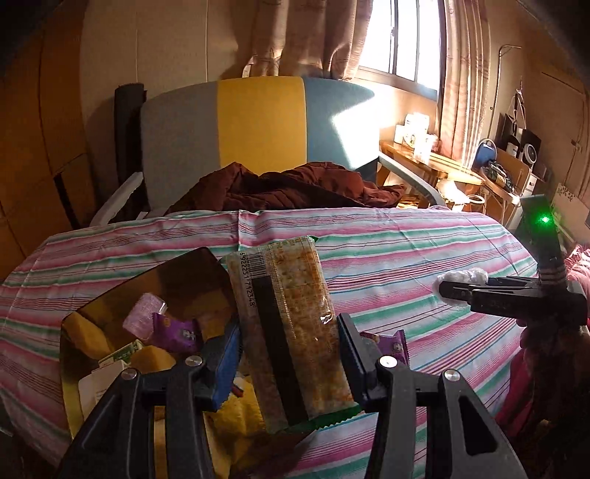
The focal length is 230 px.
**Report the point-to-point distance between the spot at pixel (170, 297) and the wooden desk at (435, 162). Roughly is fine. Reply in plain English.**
About 132 centimetres.

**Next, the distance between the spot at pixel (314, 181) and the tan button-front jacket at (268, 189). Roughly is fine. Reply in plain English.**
No tan button-front jacket in view, so I can't say.

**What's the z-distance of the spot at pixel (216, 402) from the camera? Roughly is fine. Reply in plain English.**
Looks like 6 centimetres.

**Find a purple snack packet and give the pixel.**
(391, 343)

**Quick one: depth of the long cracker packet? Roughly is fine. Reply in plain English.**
10 centimetres or so.

